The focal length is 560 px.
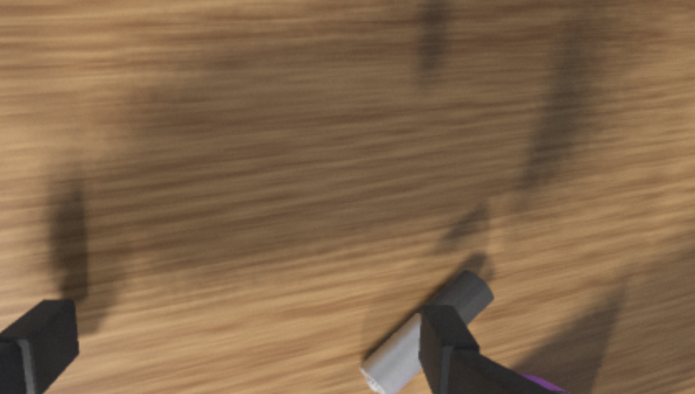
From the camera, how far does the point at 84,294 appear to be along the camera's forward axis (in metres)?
0.149

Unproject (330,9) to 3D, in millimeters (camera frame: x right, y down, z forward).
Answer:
(-6, -56, 172)

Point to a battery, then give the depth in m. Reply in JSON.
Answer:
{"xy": [404, 342], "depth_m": 0.180}

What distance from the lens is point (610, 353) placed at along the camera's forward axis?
0.234 m

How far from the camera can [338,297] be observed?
181 millimetres

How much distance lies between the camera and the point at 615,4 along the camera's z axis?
0.713 ft

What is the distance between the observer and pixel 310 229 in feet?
0.574

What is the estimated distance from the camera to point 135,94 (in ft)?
0.495

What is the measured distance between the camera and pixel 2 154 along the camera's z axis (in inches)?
5.45

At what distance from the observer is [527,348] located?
216 mm

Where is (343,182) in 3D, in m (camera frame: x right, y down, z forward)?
(-0.002, -0.004, 0.178)
